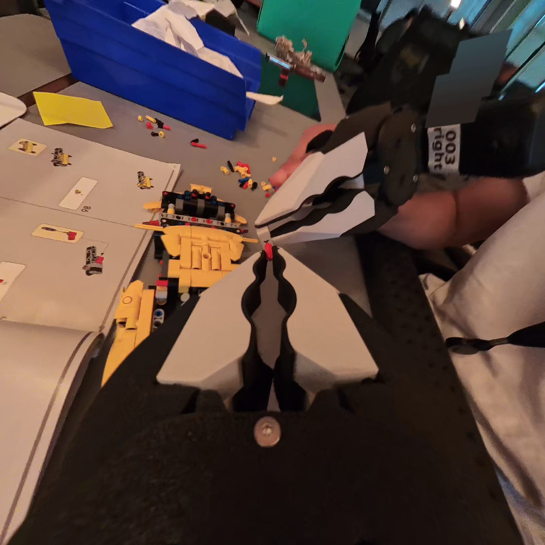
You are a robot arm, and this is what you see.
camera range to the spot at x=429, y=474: 0.044 m.
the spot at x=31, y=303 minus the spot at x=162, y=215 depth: -0.066 m.
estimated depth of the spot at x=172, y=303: 0.200 m.
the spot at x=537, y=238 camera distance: 0.263 m.
